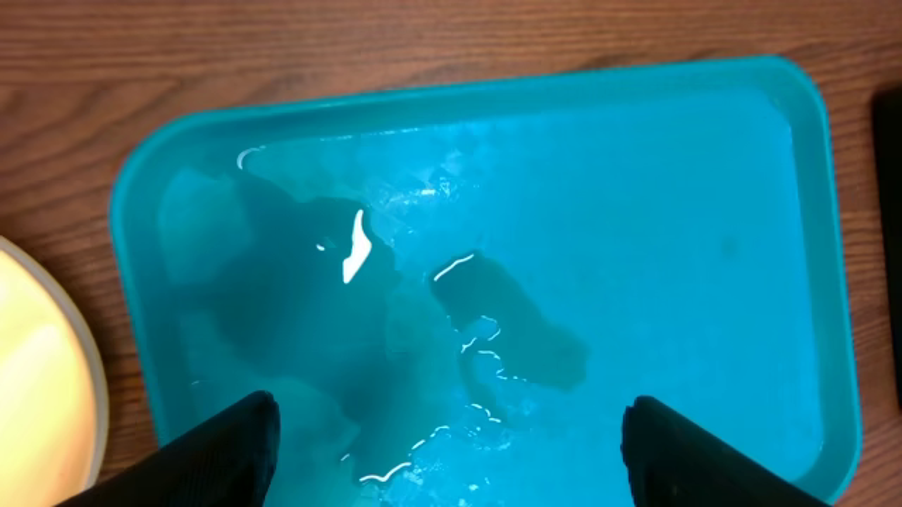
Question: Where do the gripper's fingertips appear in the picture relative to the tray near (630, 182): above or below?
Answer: The gripper's fingertips appear below the tray near (630, 182) in the picture.

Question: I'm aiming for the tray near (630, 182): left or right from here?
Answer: It's right for the tray near (630, 182).

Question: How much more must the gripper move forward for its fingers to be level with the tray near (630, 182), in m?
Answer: Approx. 0.197 m.

